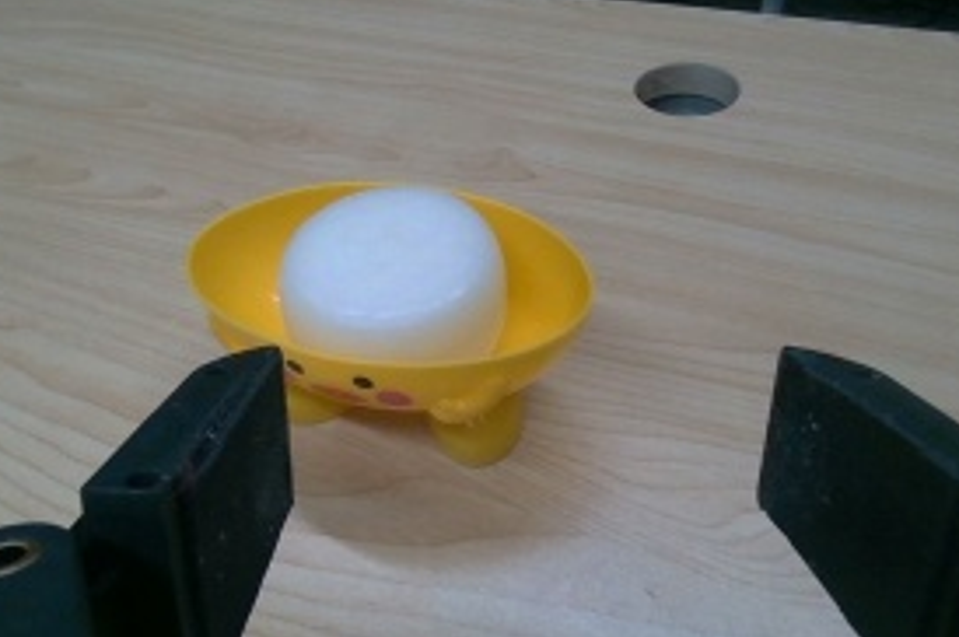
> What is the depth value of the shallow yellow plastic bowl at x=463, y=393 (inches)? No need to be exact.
approx. 8 inches
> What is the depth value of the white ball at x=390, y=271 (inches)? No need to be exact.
approx. 8 inches
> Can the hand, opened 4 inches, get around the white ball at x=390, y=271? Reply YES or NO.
YES
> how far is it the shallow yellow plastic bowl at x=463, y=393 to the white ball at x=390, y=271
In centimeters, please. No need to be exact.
approx. 4 centimeters
